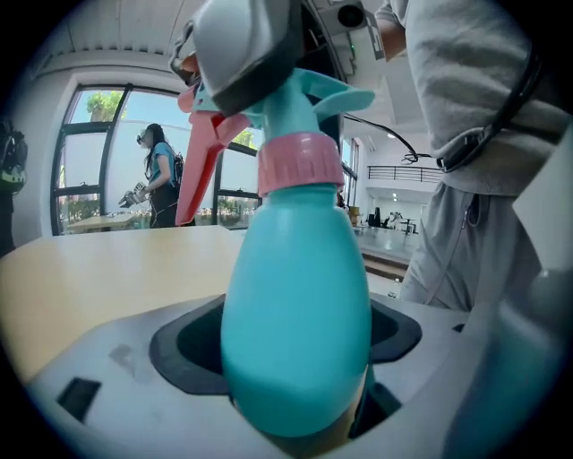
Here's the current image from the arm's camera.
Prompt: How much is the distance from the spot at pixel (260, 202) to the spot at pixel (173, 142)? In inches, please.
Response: 69.2 in.

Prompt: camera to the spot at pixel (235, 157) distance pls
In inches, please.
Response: 80.8 in.

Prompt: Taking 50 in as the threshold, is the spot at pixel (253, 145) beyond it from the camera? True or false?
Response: True.

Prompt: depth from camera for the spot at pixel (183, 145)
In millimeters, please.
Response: 1453 mm.

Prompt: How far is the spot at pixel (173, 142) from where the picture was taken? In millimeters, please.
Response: 1346 mm.

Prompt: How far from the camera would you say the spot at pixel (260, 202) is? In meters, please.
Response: 2.600 m.

